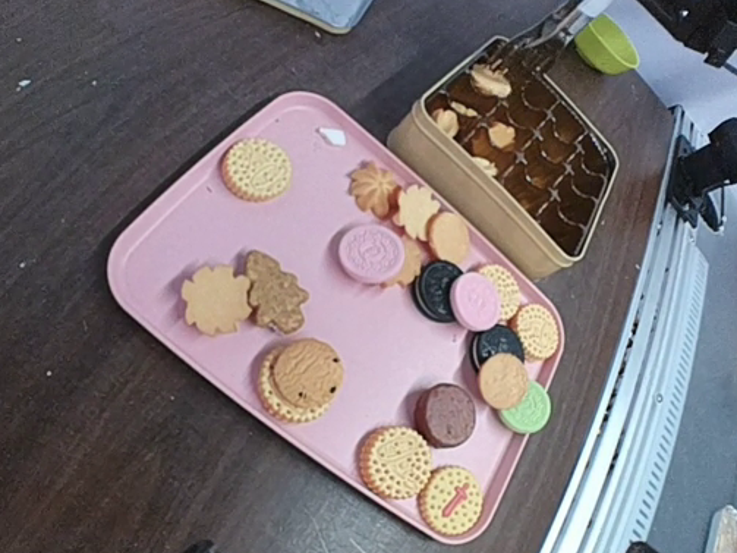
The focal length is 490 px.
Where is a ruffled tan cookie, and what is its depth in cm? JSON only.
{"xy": [372, 188], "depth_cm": 35.6}
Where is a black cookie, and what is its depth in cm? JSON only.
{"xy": [497, 341], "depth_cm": 37.0}
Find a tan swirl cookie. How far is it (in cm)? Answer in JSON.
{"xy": [214, 294], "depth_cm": 27.4}
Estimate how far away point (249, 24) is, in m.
0.354
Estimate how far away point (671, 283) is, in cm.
56.0
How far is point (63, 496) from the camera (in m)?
0.212
